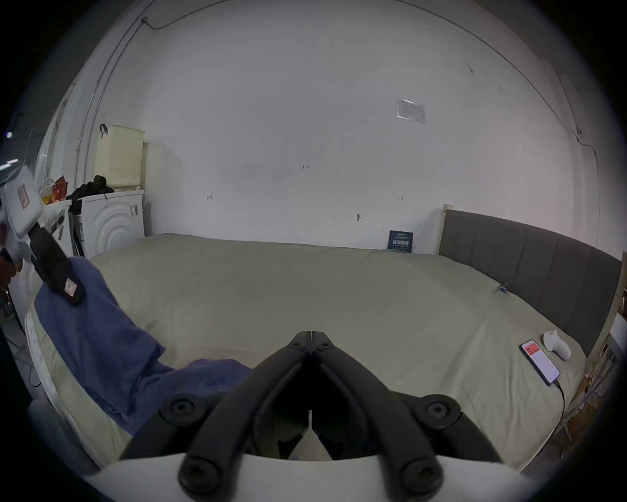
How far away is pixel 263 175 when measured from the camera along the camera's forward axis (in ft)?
3.406

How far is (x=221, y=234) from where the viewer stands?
3.725 ft

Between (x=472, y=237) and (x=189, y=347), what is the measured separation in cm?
116.5

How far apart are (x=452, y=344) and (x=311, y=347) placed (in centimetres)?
40.1

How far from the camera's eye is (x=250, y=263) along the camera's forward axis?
0.706 m

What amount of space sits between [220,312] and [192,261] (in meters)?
0.407

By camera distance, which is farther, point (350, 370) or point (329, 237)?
point (329, 237)

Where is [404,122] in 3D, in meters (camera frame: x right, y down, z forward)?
(0.586, -0.831, 0.918)

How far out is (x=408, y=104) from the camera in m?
0.874

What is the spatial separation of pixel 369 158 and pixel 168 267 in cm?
116.9

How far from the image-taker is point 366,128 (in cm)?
94.5

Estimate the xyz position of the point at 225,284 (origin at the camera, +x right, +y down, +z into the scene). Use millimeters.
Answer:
(-266, 101, 516)

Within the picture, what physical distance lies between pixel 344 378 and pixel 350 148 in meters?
1.158

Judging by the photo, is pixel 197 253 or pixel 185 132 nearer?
pixel 197 253

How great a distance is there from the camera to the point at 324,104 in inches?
35.62

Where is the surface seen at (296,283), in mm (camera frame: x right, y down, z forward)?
(-54, 100, 571)

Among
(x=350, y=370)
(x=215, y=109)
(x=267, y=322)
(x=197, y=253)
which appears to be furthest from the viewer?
(x=215, y=109)

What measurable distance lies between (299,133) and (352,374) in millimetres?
1178

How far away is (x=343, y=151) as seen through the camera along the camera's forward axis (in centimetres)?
99.2

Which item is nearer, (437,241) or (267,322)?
(267,322)

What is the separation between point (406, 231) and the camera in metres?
1.110

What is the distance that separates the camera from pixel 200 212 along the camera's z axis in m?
1.100

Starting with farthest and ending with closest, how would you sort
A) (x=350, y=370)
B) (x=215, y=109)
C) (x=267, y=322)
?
(x=215, y=109)
(x=267, y=322)
(x=350, y=370)
